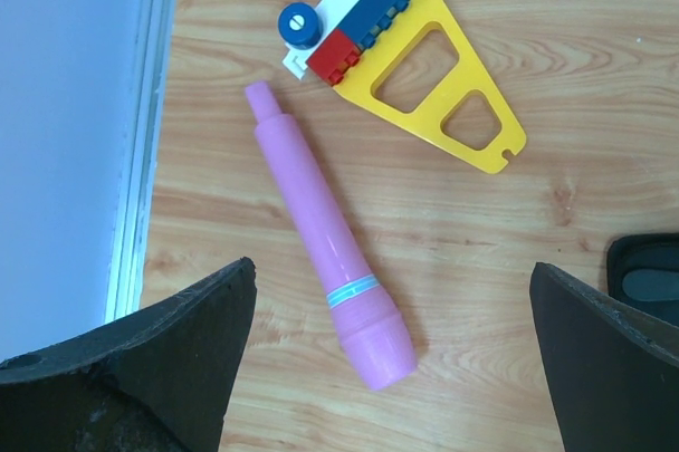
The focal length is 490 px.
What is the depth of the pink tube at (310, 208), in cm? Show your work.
Actual span ≈ 23.2 cm
Edge pixels: (249, 86), (396, 381)
Span in the image = √((396 - 249)² + (381 - 86)²) = 330 px
Distance = focal length · actual span / span in the image = 490 · 23.2 / 330 = 34.4 cm
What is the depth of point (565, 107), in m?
0.323
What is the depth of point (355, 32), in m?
0.315
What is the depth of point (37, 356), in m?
0.078
